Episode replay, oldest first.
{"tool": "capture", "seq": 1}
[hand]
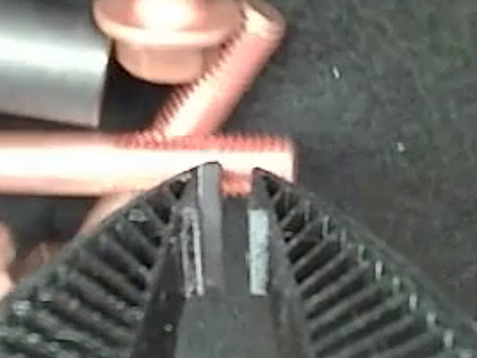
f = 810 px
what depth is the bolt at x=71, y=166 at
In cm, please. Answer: 13.9
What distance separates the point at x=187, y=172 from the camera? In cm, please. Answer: 12.8
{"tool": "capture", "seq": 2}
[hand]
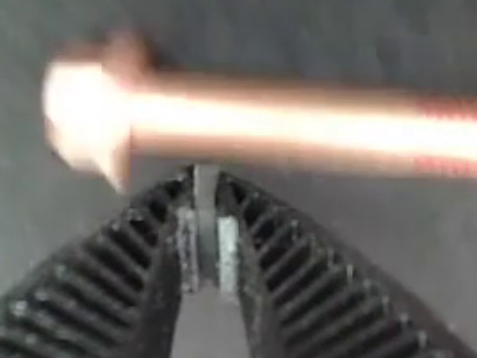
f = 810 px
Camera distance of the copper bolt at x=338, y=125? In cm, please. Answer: 11.7
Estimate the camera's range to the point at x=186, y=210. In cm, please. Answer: 12.0
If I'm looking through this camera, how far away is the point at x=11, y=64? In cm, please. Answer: 13.0
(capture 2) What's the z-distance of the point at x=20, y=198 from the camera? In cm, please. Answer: 15.9
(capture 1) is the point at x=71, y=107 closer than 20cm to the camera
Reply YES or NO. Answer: YES
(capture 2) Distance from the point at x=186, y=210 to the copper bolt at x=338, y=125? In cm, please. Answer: 2.5
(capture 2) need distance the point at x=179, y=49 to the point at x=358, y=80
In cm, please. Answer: 2.7
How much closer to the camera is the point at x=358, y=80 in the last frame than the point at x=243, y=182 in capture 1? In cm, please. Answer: 2.3
